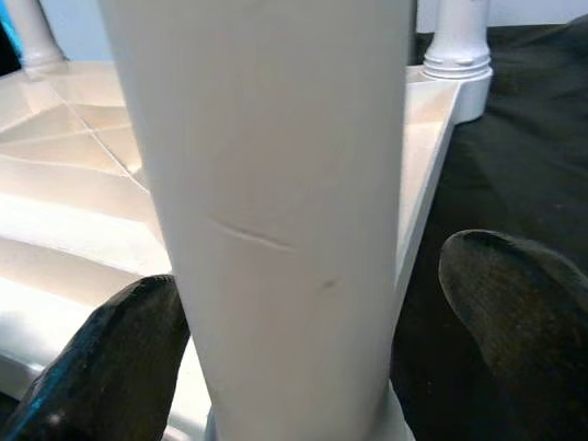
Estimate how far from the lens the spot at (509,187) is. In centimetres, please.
Around 28.3 centimetres
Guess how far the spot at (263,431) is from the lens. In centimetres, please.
Around 7.8 centimetres
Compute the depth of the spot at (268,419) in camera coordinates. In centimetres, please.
Around 7.5 centimetres
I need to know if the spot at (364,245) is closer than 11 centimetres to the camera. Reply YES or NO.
YES
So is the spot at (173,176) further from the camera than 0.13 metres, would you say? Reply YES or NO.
NO
